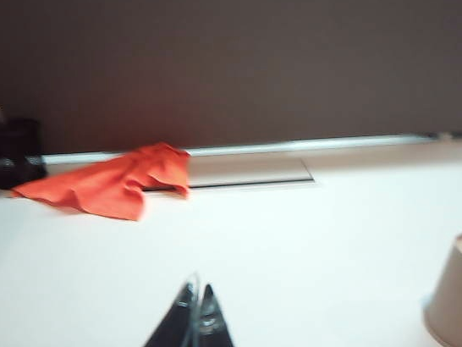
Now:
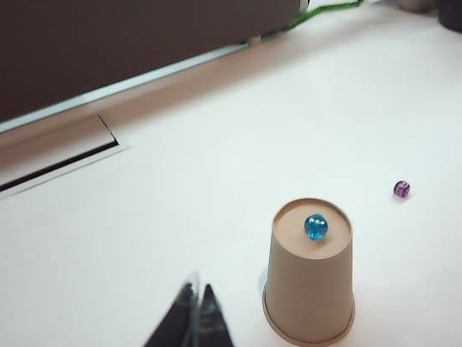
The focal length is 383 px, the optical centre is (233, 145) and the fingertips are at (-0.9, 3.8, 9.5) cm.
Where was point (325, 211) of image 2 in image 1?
out of view
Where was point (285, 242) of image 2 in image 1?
out of view
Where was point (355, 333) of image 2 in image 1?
out of view
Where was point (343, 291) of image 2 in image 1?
out of view
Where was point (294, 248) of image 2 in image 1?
out of view
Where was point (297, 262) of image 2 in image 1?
out of view
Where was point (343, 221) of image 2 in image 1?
out of view
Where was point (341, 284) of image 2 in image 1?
out of view
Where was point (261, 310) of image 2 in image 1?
[423, 322]
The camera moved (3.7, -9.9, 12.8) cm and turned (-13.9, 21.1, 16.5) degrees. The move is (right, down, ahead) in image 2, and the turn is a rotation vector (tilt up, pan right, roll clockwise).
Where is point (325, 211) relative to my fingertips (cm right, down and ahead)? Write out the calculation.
Same point in image 1: out of view, so can't triangulate
Depth: about 26.7 cm
Right of the camera: about 6.3 cm
Down from the camera: about 4.5 cm
From the fingertips = (right, down, depth) - fingertips = (6.3, 4.5, 26.7) - (-0.9, 3.8, 9.5) = (7.2, 0.7, 17.2) cm
Between the fingers? no
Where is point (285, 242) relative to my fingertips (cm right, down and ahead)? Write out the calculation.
Same point in image 1: out of view, so can't triangulate
Depth: about 24.8 cm
Right of the camera = (x - centre x) * depth / focal length = (285 - 233) * 24.8 / 383 = 3.4 cm
Down from the camera = (y - centre y) * depth / focal length = (242 - 145) * 24.8 / 383 = 6.3 cm
From the fingertips = (right, down, depth) - fingertips = (3.4, 6.3, 24.8) - (-0.9, 3.8, 9.5) = (4.3, 2.5, 15.3) cm
Between the fingers? no
